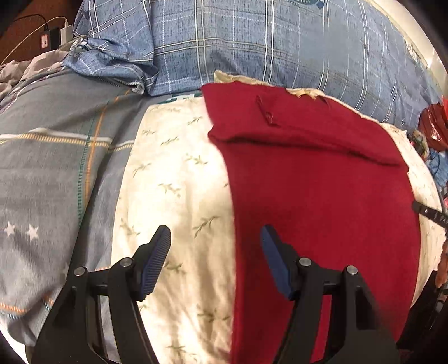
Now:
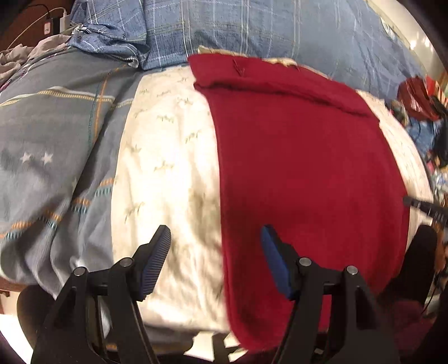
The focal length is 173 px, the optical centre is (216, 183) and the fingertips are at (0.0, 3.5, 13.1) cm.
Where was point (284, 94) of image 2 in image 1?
[316, 147]
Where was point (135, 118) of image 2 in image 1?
[134, 176]
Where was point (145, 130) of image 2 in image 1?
[145, 190]
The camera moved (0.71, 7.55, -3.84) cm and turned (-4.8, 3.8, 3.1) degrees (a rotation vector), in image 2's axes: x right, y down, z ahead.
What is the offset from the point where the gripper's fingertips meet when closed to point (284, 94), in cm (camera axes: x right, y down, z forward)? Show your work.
In image 1: (316, 147)
Lens distortion: too large to triangulate
Depth ~ 23.3 cm
Right of the camera ~ 10.8 cm
Down from the camera ~ -14.1 cm
Offset = (right, down, depth) - fingertips = (10.8, -14.1, 23.3) - (0.0, 3.5, 13.1) = (10.8, -17.6, 10.2) cm
If I closed now, would that point be between the fingertips? no
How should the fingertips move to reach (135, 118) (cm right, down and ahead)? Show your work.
In image 1: (134, 176)
Lens distortion: too large to triangulate
Depth ~ 21.3 cm
Right of the camera ~ -11.4 cm
Down from the camera ~ -9.2 cm
Offset = (right, down, depth) - fingertips = (-11.4, -9.2, 21.3) - (0.0, 3.5, 13.1) = (-11.4, -12.7, 8.2) cm
If I closed now, would that point be between the fingertips? no
